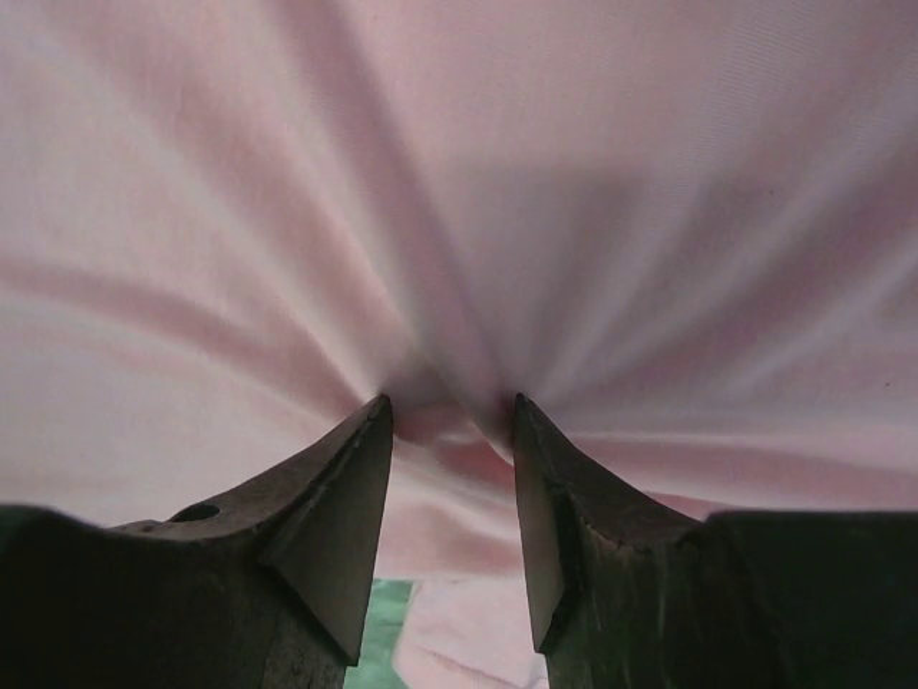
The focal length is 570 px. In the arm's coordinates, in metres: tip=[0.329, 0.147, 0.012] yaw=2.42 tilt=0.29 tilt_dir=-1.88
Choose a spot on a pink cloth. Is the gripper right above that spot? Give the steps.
Pink cloth: at (626, 211)
Going straight down, the gripper lands at: (451, 406)
Offset right in the picture ≈ 0.037 m
Offset up in the picture ≈ 0.056 m
Picture right, in the arm's axes = (cos(yaw), sin(yaw)) = (cos(2.42), sin(2.42)) = (-0.751, 0.661)
Picture up, in the arm's axes = (-sin(yaw), cos(yaw)) = (-0.661, -0.751)
Move = offset right × picture right + offset up × picture up = 0.037 × (-0.751, 0.661) + 0.056 × (-0.661, -0.751) = (-0.065, -0.018) m
New position = tip + move = (0.329, 0.147) + (-0.065, -0.018) = (0.264, 0.129) m
Distance to move = √((-0.065)² + (-0.018)²) = 0.067 m
Lined up (within 0.02 m)? 0.067 ≥ 0.02, so no
